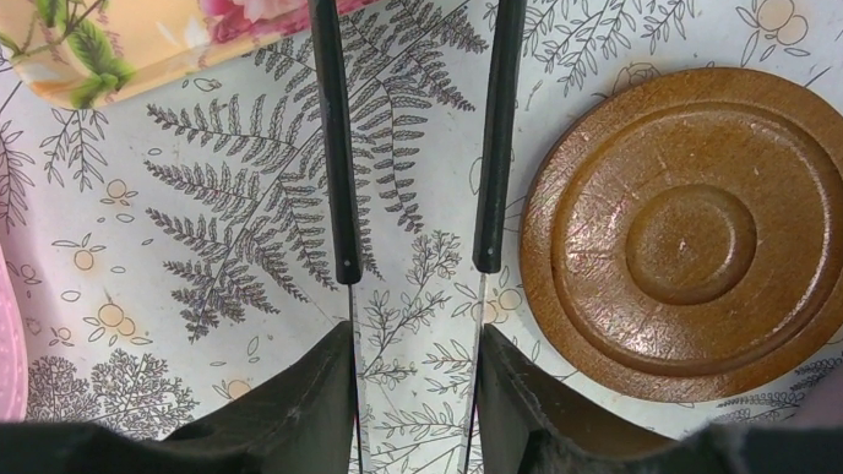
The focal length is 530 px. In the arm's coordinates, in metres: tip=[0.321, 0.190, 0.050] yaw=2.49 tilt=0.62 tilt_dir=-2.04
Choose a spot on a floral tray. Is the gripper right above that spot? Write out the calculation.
Floral tray: pixel (107, 33)
Spot straight below the gripper: (435, 289)
Gap right in the image ≈ -0.112 m
Gap up in the image ≈ 0.089 m
Image right, in the arm's axes = (cos(yaw), sin(yaw)) = (cos(2.49), sin(2.49)) = (-0.795, 0.606)
Image up, in the arm's axes = (-sin(yaw), cos(yaw)) = (-0.606, -0.795)
Move = gap right × image right + gap up × image up = -0.112 × (-0.795, 0.606) + 0.089 × (-0.606, -0.795) = (0.035, -0.139) m
New position = tip + move = (0.321, 0.190) + (0.035, -0.139) = (0.356, 0.051) m
Length of the move = √(0.035² + (-0.139)²) = 0.143 m
Lined up (within 0.02 m)? 0.143 ≥ 0.02, so no
